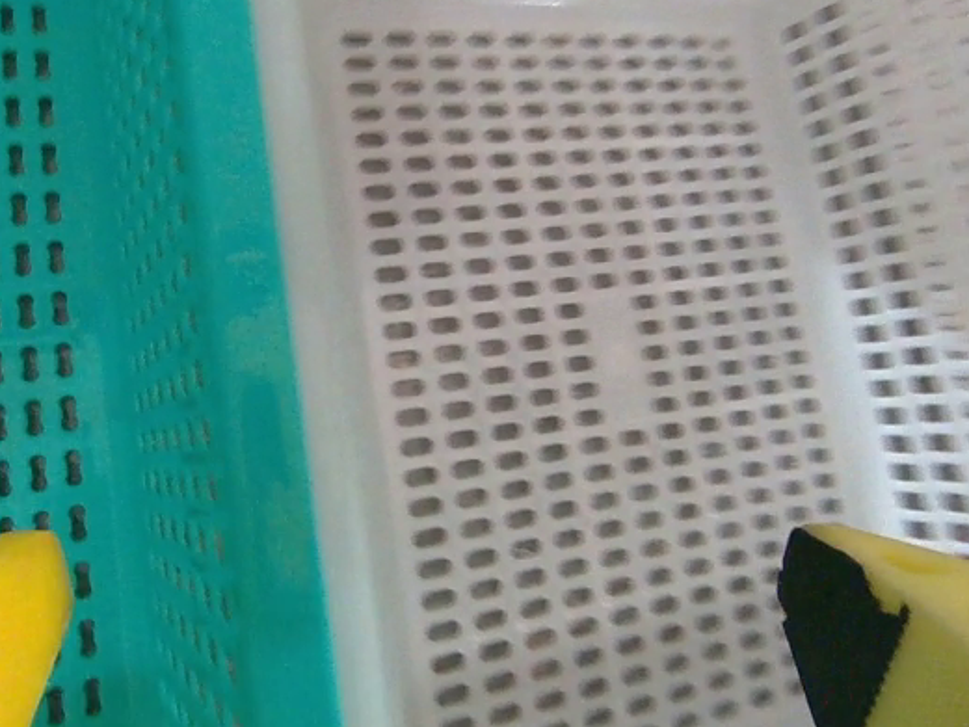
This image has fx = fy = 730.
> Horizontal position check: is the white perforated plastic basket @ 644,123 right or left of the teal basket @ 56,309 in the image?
right
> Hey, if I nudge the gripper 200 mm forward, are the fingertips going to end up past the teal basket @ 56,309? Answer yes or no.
yes
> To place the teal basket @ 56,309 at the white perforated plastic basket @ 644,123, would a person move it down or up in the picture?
up
